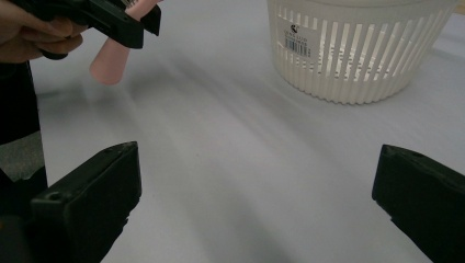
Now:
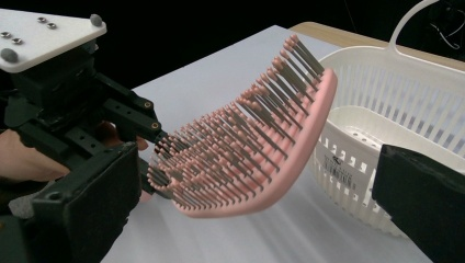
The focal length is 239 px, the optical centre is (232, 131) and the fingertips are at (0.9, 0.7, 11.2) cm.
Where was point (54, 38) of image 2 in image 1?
out of view
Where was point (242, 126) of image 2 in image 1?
out of view
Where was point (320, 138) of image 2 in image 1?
[280, 11]
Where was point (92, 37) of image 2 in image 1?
out of view
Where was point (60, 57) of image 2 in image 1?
out of view
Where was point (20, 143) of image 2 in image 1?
out of view
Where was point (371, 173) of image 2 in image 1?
[321, 26]
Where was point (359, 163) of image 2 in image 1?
[311, 20]
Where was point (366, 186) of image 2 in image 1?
[319, 46]
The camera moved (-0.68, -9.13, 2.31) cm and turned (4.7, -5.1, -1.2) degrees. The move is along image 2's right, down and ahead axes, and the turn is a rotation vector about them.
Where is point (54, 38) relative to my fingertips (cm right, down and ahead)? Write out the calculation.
Same point in image 1: out of view, so can't triangulate
Estimated depth ≈ 13.4 cm
Right of the camera = (x - centre x) * depth / focal length = (54 - 232) * 13.4 / 239 = -10.0 cm
Down from the camera = (y - centre y) * depth / focal length = (38 - 131) * 13.4 / 239 = -5.2 cm
From the fingertips = (right, down, depth) - fingertips = (-10.0, -5.2, 13.4) - (0.9, 0.7, 11.2) = (-10.9, -5.9, 2.2) cm
Between the fingers? no
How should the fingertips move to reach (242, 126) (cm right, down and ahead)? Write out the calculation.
Same point in image 1: out of view, so can't triangulate
Estimated depth ≈ 11.6 cm
Right of the camera = (x - centre x) * depth / focal length = (242 - 232) * 11.6 / 239 = 0.5 cm
Down from the camera = (y - centre y) * depth / focal length = (126 - 131) * 11.6 / 239 = -0.2 cm
From the fingertips = (right, down, depth) - fingertips = (0.5, -0.2, 11.6) - (0.9, 0.7, 11.2) = (-0.4, -0.9, 0.4) cm
Between the fingers? maybe
